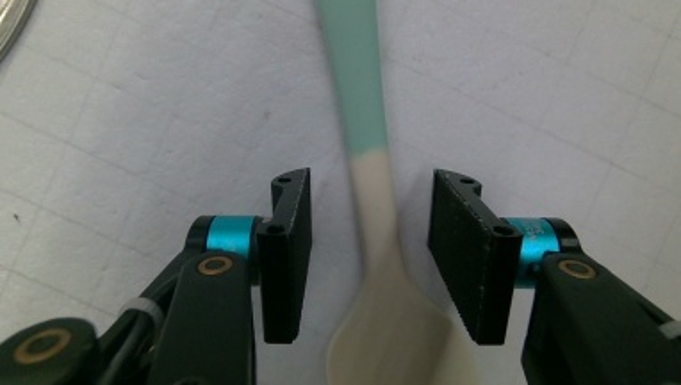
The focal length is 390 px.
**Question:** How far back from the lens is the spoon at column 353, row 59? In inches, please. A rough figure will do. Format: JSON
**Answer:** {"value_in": 4}

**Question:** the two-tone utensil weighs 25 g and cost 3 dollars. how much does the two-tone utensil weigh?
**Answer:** it weighs 25 g.

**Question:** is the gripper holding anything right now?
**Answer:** no, its jaws are open and it isn't holding anything.

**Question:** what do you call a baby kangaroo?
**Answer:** a baby kangaroo is called a joey.

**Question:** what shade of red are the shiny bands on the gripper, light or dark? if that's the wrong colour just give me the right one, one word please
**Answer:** blue

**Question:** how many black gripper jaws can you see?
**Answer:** there are two black gripper jaws.

